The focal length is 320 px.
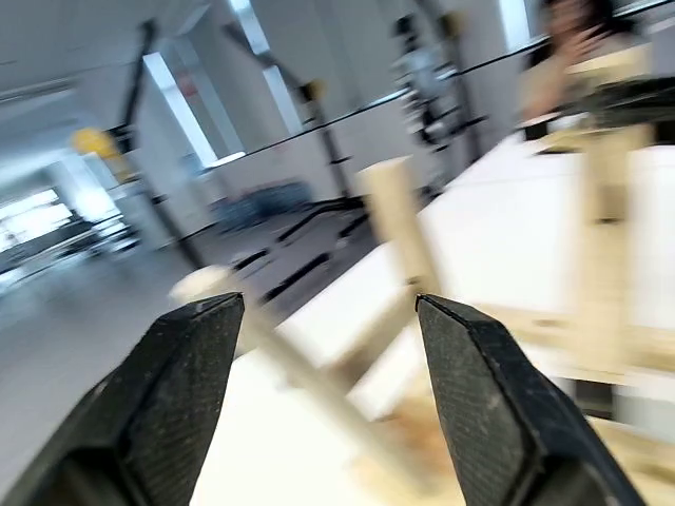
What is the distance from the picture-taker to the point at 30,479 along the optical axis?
43mm

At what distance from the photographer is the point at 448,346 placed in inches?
3.05

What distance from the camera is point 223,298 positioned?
89 millimetres

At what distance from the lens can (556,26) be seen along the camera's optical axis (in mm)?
969

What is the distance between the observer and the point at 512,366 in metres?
0.06

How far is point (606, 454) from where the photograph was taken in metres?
0.05

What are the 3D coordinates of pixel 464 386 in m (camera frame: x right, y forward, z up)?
(0.027, 0.069, -0.024)

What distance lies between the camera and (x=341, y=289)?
0.56m

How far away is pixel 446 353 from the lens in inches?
3.11

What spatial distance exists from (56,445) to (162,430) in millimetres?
15

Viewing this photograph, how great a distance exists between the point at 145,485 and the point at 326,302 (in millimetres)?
487

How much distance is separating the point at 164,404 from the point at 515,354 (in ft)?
0.22

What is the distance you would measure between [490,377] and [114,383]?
0.07 metres

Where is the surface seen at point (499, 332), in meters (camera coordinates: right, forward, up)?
(0.035, 0.069, -0.012)

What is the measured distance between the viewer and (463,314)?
3.00 inches

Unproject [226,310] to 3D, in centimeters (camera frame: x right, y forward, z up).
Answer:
(-3.1, 8.7, -0.9)
